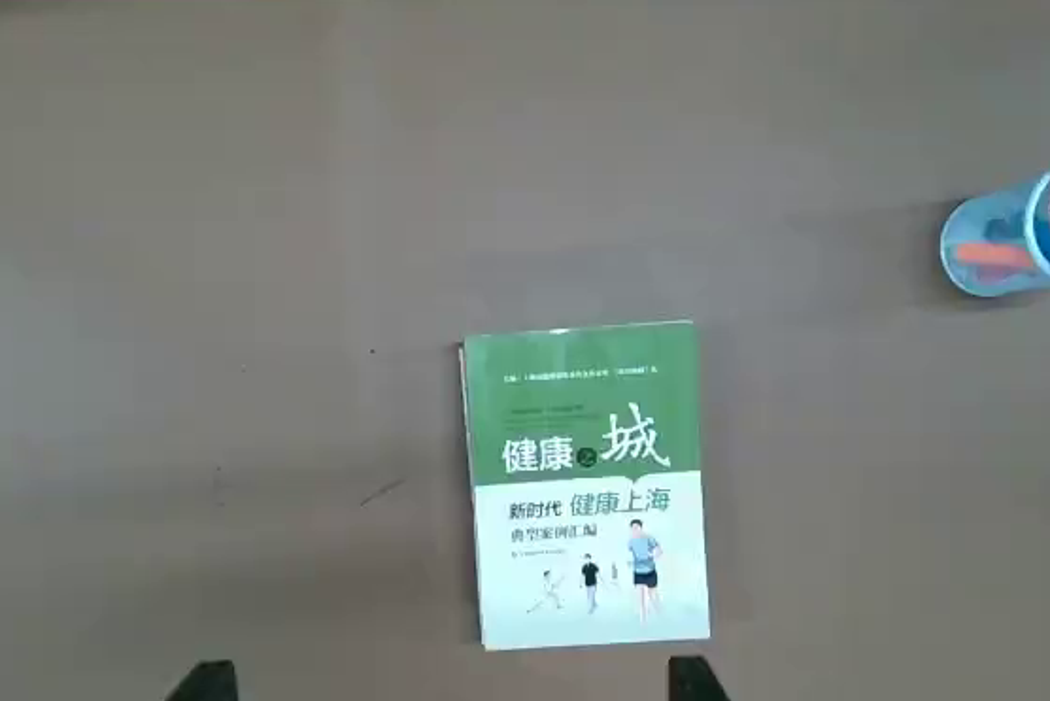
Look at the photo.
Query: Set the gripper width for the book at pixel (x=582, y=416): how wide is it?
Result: approx. 0.172 meters
